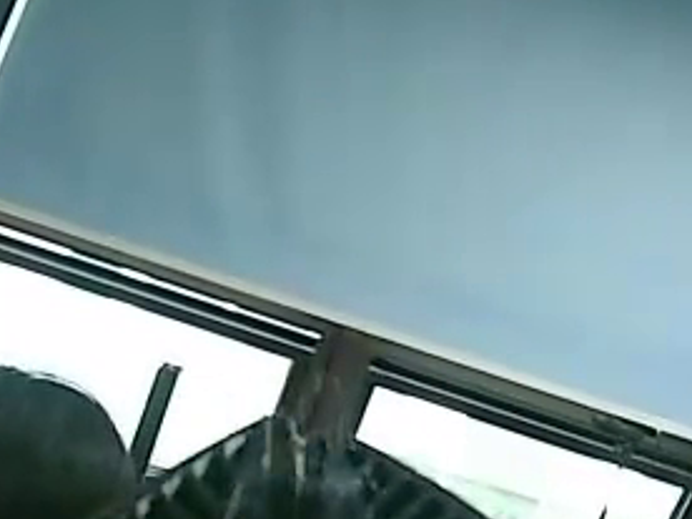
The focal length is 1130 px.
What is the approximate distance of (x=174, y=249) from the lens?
2.015 m

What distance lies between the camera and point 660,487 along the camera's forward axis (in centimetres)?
226.5

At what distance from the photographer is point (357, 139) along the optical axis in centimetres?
205.6

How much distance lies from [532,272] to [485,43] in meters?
0.431

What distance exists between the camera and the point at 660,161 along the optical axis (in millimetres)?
2081

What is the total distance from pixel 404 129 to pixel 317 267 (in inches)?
11.82

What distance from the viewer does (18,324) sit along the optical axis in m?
2.203

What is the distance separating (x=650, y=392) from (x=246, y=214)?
797mm

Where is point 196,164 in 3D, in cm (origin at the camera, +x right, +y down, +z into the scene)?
(-26.7, -17.1, 203.4)

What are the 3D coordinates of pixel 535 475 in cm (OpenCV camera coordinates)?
(38.0, 43.3, 225.7)

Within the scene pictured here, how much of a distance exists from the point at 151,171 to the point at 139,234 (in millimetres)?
115

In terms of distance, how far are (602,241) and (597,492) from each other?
0.542 meters

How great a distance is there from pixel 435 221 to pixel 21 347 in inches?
33.01

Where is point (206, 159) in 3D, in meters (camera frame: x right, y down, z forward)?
(-0.250, -0.180, 2.036)

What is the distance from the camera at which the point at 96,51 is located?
2047mm

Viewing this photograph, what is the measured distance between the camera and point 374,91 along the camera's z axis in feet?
6.781

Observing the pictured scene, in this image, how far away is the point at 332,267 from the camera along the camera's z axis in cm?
202.9

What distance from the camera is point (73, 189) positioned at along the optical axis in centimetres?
202.0
